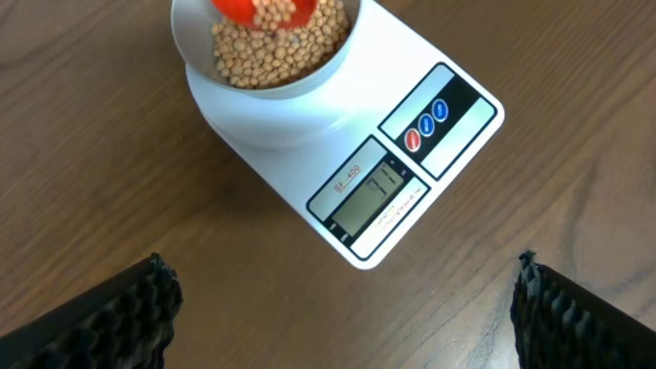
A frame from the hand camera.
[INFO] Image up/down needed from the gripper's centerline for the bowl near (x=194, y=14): Up.
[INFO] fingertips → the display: 7.3in.
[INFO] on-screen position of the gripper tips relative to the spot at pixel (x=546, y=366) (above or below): Above.
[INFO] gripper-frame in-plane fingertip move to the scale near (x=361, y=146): Right: 0.3in, down: 2.3in.
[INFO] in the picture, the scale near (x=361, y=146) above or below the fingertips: Above.
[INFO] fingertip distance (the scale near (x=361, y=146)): 7.6in.
